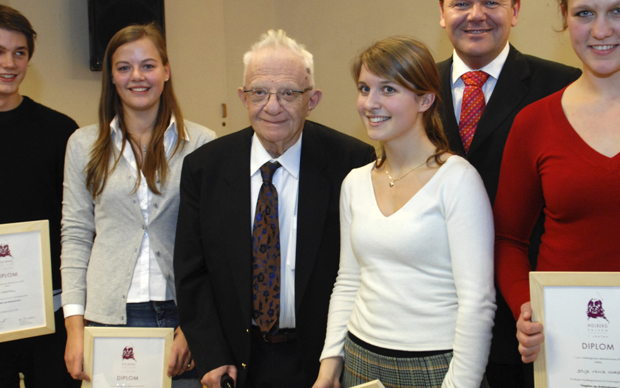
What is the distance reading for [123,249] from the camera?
6.74ft

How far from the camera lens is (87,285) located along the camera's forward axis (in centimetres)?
210

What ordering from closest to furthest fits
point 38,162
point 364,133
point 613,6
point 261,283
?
1. point 613,6
2. point 261,283
3. point 38,162
4. point 364,133

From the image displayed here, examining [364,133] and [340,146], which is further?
[364,133]

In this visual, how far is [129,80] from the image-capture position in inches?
83.2

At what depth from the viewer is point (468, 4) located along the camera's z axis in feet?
6.48

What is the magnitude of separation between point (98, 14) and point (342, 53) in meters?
2.04

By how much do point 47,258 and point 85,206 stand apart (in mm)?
229

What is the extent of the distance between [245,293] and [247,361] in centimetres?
20

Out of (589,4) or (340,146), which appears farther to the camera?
(340,146)

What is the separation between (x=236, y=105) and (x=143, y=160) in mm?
3618

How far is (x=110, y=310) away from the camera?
204 centimetres

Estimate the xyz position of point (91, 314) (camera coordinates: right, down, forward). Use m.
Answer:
(-0.70, 0.39, 2.07)

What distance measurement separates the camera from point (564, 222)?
1456 mm

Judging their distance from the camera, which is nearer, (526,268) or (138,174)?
(526,268)

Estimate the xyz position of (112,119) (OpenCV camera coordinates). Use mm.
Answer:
(-666, -251, 2185)

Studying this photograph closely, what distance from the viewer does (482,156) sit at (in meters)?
1.90

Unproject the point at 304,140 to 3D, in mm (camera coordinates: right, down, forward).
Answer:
(-17, -169, 2010)

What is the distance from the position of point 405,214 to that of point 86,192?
1.15 m

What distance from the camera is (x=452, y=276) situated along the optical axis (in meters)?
1.53

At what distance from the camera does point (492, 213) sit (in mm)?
1580

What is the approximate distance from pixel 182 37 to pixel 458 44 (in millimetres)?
3754

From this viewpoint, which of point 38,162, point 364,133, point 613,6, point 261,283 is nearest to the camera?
point 613,6
